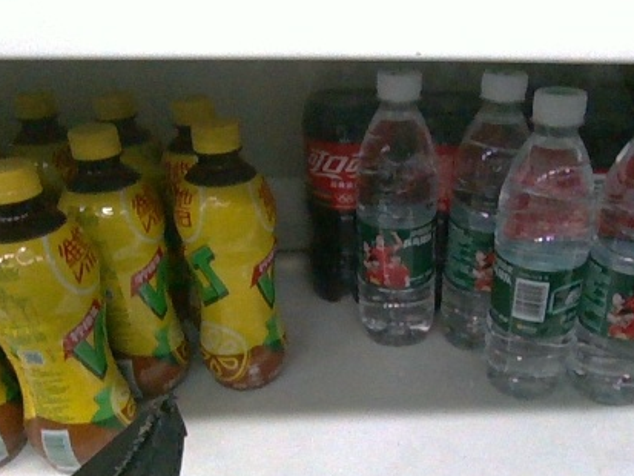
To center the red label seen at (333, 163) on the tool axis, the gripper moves 4 cm left and 10 cm down.
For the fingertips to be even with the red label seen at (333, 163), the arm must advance 40 cm.
